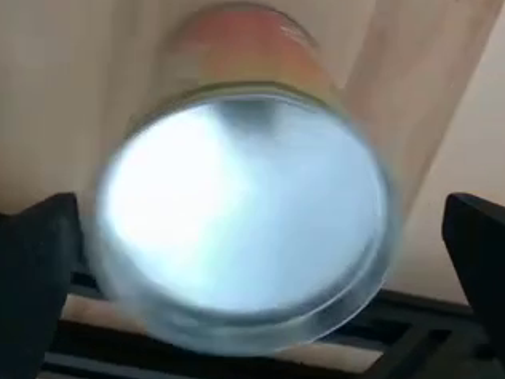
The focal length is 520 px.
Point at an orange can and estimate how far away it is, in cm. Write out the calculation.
Pixel: (246, 200)
Opposite edges: (90, 262), (353, 123)
Span in the image = sqrt((353 - 90)^2 + (262 - 123)^2) = 297 px
Actual span ≈ 6.1 cm
Depth = focal length * actual span / span in the image = 520 * 6.1 / 297 = 10.7 cm
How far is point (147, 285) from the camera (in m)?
0.110
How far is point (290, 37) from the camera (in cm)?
15.4
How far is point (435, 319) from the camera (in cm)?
23.0
